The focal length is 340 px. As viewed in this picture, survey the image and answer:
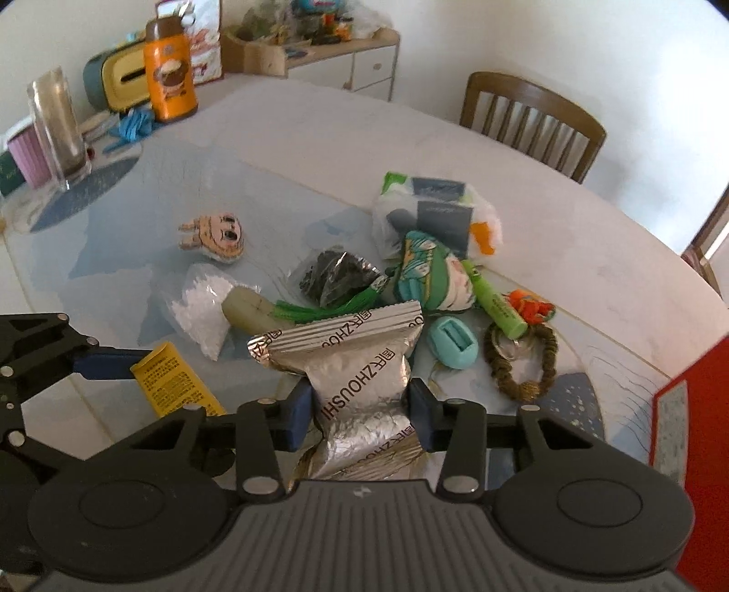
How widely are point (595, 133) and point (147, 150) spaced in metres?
1.09

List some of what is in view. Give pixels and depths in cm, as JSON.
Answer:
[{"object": "foil packet", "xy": [360, 364], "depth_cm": 13.6}]

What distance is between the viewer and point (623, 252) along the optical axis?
0.36 m

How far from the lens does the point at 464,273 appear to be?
9.98 inches

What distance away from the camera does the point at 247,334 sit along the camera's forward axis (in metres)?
0.24

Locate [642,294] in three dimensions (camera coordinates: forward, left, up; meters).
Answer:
(0.321, -0.353, 0.012)

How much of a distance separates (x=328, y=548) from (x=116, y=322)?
11.16 inches

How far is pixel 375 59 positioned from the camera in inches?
35.36

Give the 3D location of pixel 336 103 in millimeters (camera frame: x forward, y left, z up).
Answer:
(520, 44, 352)

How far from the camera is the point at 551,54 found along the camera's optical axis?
727mm

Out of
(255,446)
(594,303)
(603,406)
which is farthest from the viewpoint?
(594,303)

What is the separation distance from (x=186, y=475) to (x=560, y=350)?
0.967 ft

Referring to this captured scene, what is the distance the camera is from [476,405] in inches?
3.63

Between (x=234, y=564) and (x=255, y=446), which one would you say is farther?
(x=255, y=446)

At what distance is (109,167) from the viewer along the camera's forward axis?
37.8 centimetres

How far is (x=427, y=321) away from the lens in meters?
0.25

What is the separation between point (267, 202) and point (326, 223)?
0.07 meters

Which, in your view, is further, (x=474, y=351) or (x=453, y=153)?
(x=453, y=153)
